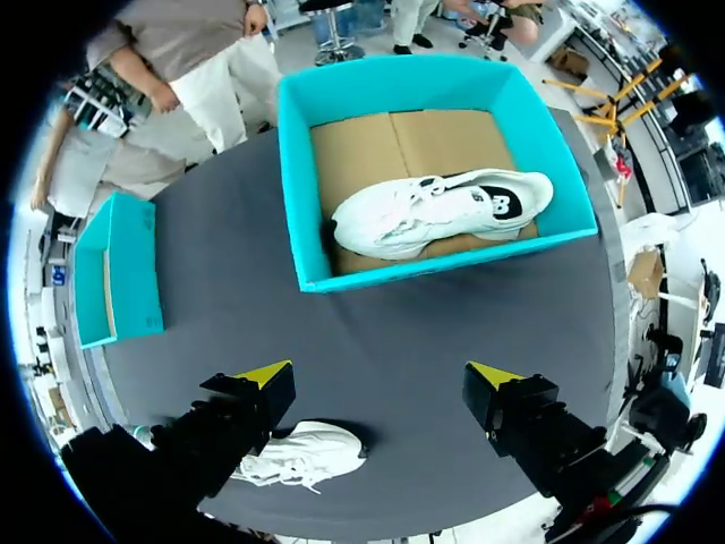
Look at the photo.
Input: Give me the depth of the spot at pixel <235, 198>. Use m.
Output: The depth is 0.350 m.
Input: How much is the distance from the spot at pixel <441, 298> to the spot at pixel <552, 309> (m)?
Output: Roughly 0.223 m in a straight line.
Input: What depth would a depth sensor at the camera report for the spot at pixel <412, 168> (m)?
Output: Its depth is about 0.350 m.
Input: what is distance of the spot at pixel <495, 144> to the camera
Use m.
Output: That's 0.352 m.
